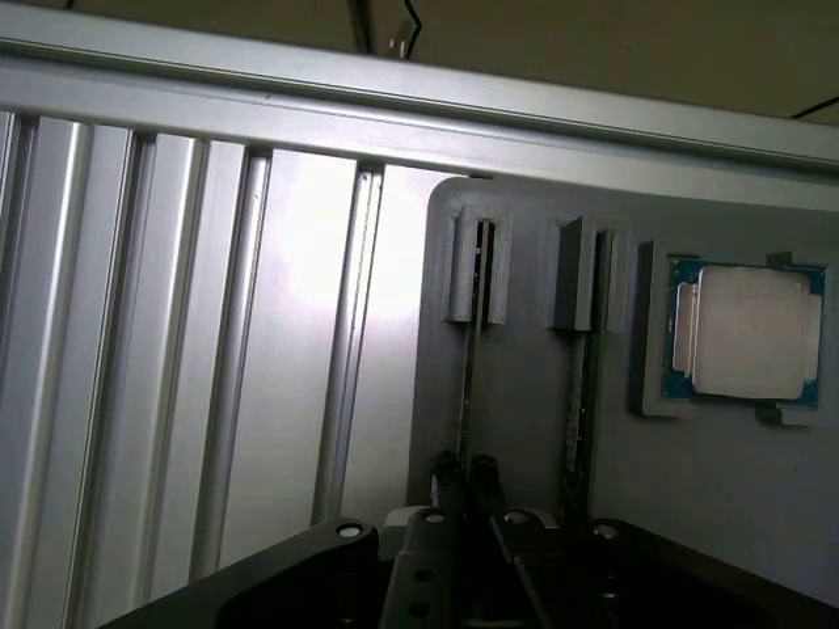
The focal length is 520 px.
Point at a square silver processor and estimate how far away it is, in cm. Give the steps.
Position in the image: (747, 321)
Edge pixels: (675, 329), (818, 337)
Size in the image = sqrt((818 - 675)^2 + (337 - 329)^2) = 143 px
True size: about 4.9 cm
Depth = focal length * true size / size in the image = 520 * 4.9 / 143 = 17.8 cm
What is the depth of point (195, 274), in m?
0.178
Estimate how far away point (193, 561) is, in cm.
17.8
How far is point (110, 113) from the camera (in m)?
0.176
